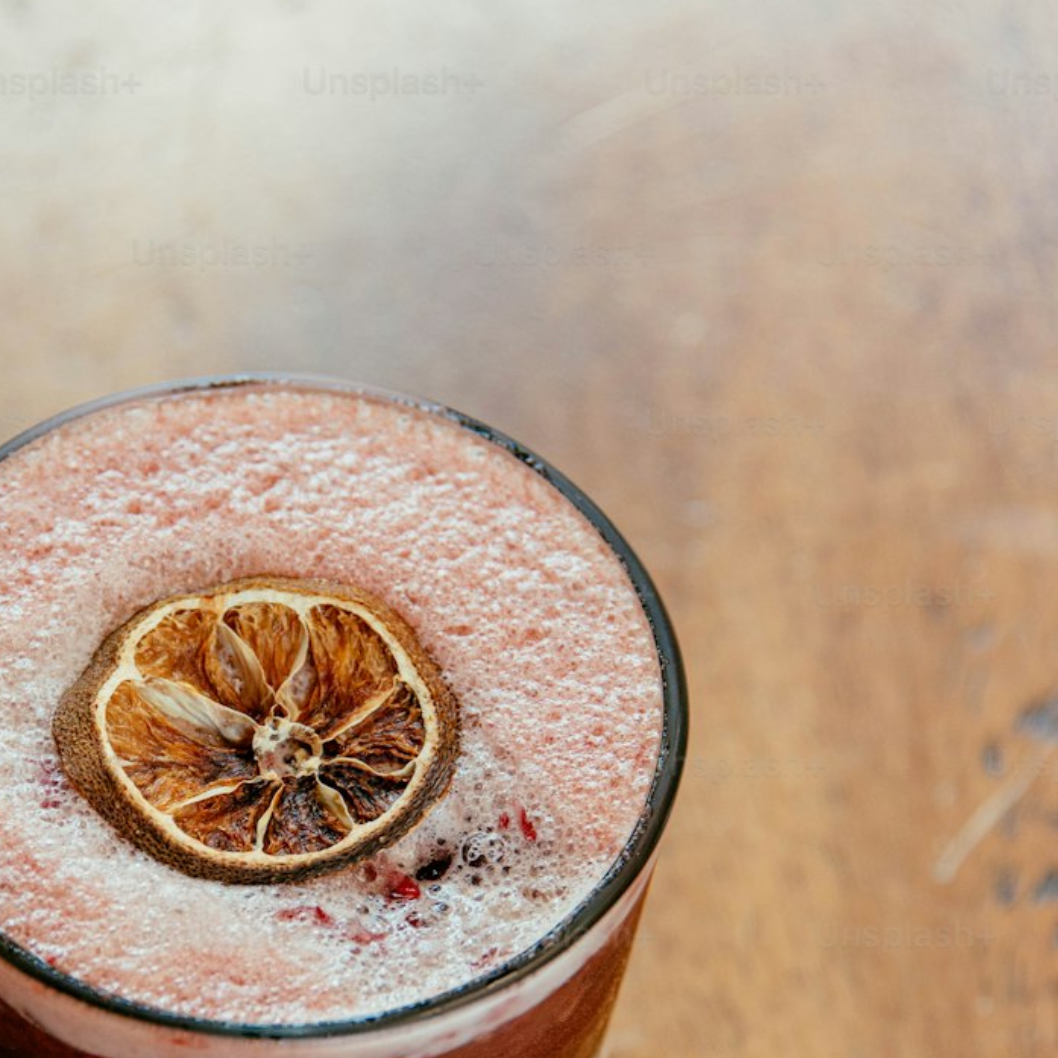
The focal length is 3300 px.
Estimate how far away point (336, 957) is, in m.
0.35
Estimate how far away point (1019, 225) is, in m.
0.56
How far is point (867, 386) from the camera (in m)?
0.54
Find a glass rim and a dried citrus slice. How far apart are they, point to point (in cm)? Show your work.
Glass rim: pixel (336, 1028), depth ≈ 34.0 cm
Dried citrus slice: pixel (258, 727), depth ≈ 37.2 cm
Difference in the image plane ≈ 3.3 cm
Depth difference = 37.2 - 34.0 = 3.2 cm
Straight-line distance = sqrt(difference in the image plane^2 + depth difference^2) = sqrt(3.3^2 + 3.2^2) = 4.6 cm
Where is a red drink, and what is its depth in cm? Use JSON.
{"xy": [277, 897], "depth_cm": 35.4}
